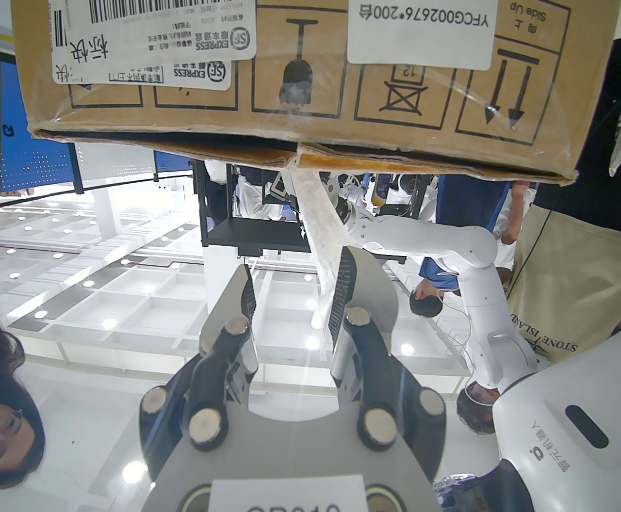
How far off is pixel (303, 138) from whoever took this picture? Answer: 8.8 cm.
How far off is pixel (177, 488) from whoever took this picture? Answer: 4.5 cm.
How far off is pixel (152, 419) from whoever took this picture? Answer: 6.1 cm.
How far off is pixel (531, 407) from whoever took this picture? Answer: 35.7 cm.
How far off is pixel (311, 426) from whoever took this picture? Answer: 5.5 cm.
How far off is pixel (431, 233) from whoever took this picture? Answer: 47.2 cm.
